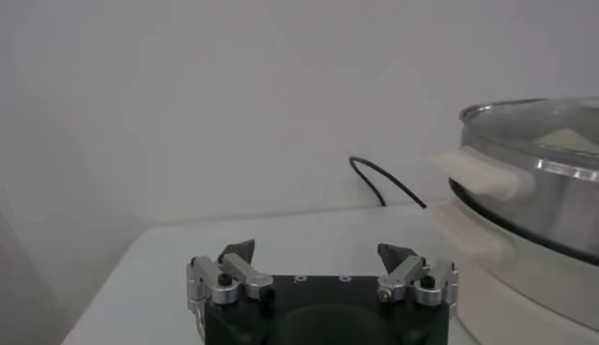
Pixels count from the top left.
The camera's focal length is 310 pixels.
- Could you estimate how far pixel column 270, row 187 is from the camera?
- 56.3 centimetres.
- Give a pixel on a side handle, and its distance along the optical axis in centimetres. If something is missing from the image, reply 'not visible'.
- column 473, row 171, 25.9 centimetres
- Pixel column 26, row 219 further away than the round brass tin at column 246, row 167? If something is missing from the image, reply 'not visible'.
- not visible
